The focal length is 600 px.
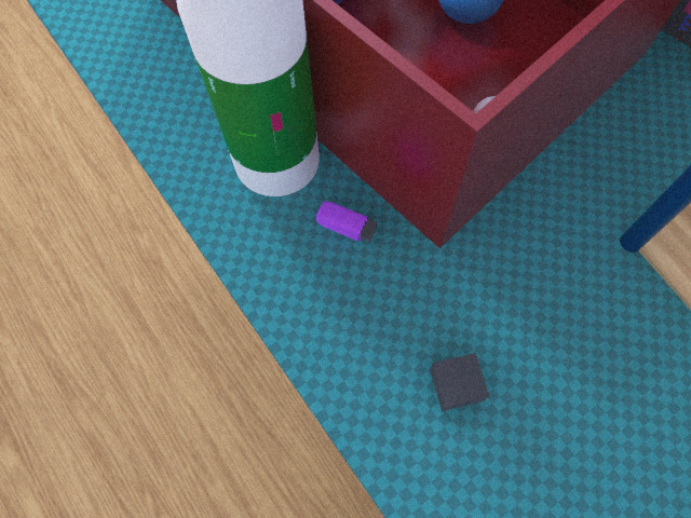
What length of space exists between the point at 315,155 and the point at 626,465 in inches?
13.56

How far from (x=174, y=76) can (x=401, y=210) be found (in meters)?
0.26

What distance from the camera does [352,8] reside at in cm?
60.3

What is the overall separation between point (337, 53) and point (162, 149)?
214 mm

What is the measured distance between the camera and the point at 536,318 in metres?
0.48

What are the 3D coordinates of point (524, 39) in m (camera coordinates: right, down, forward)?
(0.177, -0.217, 0.584)

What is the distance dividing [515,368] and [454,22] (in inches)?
13.76

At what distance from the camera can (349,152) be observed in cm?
51.0

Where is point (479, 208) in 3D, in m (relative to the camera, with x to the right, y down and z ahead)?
(0.116, -0.043, 0.510)

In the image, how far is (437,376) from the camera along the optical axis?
440 millimetres

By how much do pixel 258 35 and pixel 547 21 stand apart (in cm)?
36.7

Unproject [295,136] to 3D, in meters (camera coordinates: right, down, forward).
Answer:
(-0.038, -0.093, 0.456)

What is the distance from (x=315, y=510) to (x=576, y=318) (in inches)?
37.26

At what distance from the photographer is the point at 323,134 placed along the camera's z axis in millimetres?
526

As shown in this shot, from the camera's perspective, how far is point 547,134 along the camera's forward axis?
1.649 feet

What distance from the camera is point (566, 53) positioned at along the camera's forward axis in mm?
369

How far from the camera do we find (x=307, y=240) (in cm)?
50.8

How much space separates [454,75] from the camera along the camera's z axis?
0.57 meters
